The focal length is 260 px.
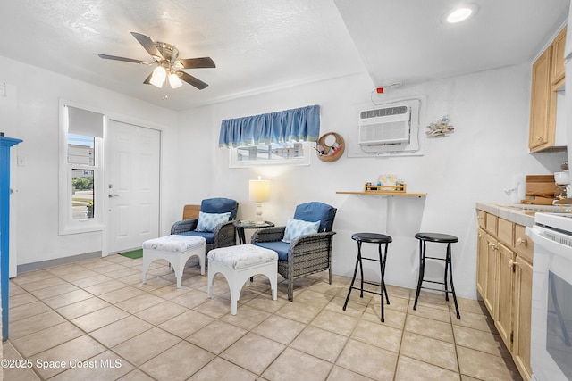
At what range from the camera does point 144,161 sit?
439 centimetres

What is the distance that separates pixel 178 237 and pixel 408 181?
262cm

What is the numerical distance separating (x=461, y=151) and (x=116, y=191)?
4.60m

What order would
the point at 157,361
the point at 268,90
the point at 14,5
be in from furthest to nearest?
1. the point at 268,90
2. the point at 14,5
3. the point at 157,361

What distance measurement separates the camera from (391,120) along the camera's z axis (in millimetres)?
2793

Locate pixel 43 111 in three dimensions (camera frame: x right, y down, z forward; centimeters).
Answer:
(-298, -98, 322)

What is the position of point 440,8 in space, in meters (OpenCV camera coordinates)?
(0.96, -1.13, 1.63)

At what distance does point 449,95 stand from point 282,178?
209 cm

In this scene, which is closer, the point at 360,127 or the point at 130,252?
the point at 360,127

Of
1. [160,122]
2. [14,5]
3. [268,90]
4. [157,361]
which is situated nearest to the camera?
[157,361]

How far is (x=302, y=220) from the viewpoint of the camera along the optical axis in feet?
9.88

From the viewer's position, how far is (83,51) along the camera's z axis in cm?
278

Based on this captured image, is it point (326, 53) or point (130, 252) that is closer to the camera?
point (326, 53)

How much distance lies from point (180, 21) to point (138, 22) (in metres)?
0.37

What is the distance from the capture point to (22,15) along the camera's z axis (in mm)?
2221

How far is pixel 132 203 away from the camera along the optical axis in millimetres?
4246

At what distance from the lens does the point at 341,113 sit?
126 inches

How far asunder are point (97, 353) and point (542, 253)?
2448 mm

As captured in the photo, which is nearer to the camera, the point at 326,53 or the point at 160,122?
the point at 326,53

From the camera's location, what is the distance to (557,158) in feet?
7.41

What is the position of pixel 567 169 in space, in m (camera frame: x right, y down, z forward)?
(2.24, -0.17, 2.09)

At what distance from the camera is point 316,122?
3.26m

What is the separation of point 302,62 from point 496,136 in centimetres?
205
